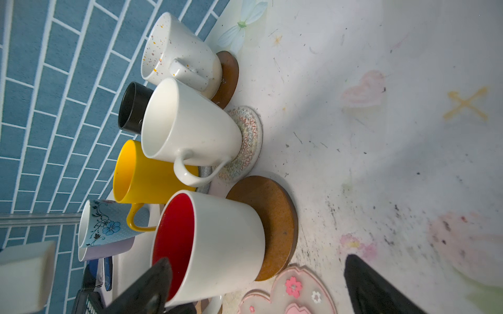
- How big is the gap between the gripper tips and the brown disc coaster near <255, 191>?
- 12.1 centimeters
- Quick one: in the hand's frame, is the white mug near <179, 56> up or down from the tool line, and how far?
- 10.2 centimeters up
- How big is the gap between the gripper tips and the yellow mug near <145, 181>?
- 19.6 centimeters
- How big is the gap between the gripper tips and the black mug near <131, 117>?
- 29.8 centimeters
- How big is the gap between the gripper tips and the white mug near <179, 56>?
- 24.9 centimeters
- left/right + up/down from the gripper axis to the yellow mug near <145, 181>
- 13.9 centimeters to the left; 3.3 centimeters down
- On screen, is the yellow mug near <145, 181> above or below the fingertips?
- above
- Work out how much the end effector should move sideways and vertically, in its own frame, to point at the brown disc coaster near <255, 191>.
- 0.2 centimeters to the right; 3.6 centimeters down
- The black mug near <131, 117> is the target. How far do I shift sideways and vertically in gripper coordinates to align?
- 19.5 centimeters to the left; 2.3 centimeters up
